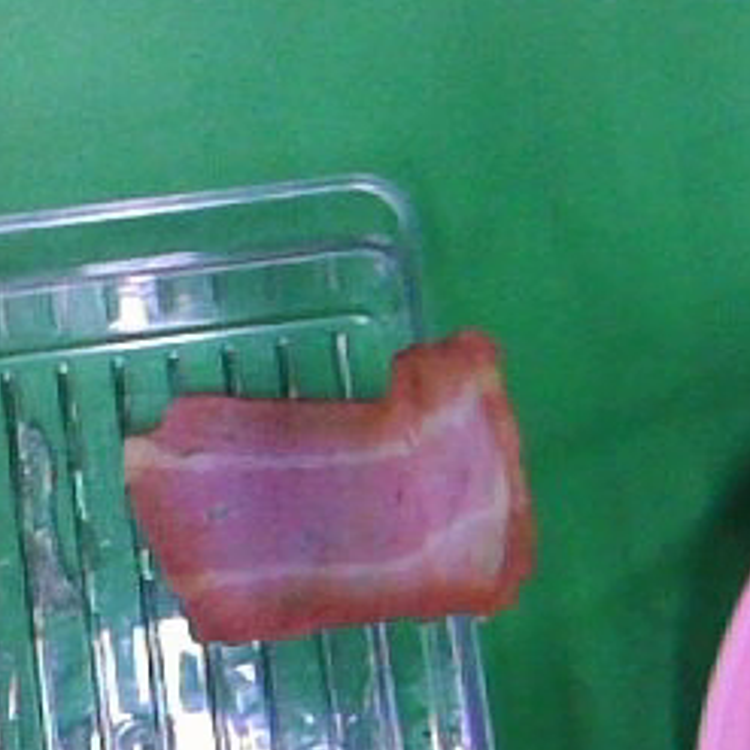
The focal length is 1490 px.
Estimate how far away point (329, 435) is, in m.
0.29
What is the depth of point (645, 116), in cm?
31.0
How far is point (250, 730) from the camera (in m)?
0.29
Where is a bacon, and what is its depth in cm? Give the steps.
Pixel: (293, 517)
Opposite edges: (309, 401), (358, 620)
Apparent size = √((358 - 309)² + (620 - 401)²) = 224 px
Actual size ≈ 4.4 cm
Distance from the camera = focal length × actual size / apparent size = 1490 × 4.4 / 224 = 29.3 cm
